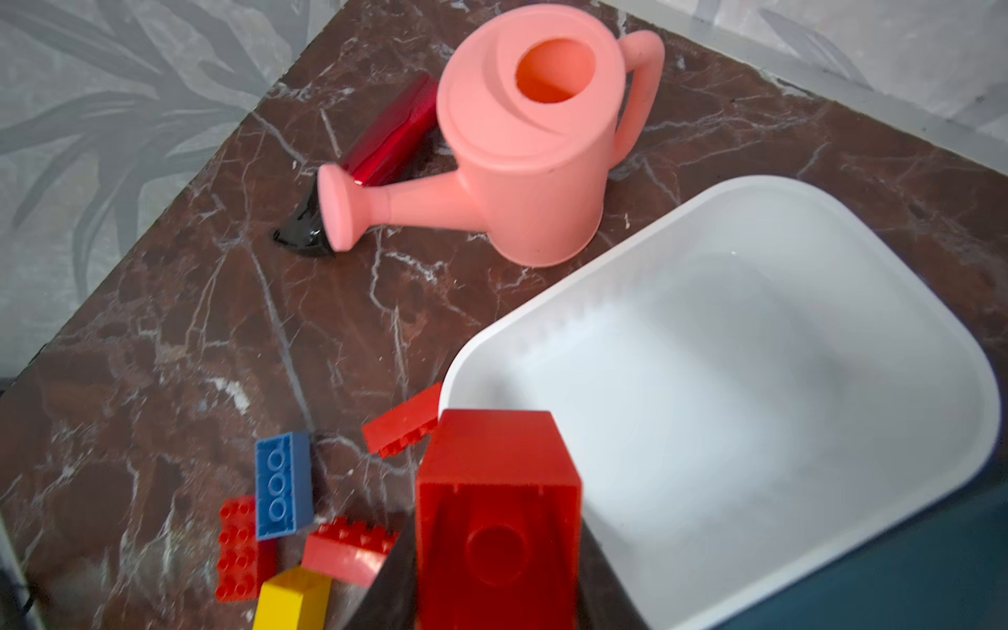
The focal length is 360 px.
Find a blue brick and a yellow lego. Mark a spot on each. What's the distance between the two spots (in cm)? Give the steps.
Blue brick: at (285, 510), depth ≈ 25.5 cm
Yellow lego: at (295, 594), depth ≈ 23.2 cm
Gap across the image ≈ 4.5 cm
Depth gap = 25.5 − 23.2 = 2.3 cm
Straight-line distance = √(gap across the image² + depth gap²) = √(4.5² + 2.3²) = 5.1 cm
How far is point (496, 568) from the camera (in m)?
0.07
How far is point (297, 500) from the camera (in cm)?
25.7
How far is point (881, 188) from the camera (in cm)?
24.2
